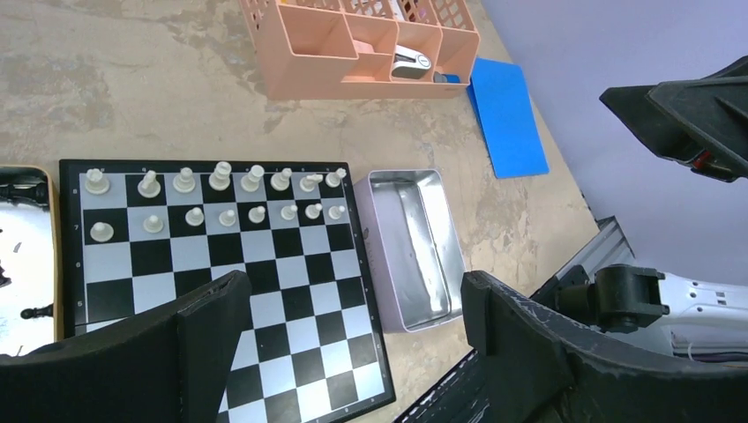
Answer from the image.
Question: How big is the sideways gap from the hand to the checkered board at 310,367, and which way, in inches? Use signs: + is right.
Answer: -2.4

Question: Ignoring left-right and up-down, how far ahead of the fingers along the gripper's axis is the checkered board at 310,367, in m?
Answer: 0.060

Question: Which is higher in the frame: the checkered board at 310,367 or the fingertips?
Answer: the fingertips

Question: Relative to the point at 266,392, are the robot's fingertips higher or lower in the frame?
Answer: higher

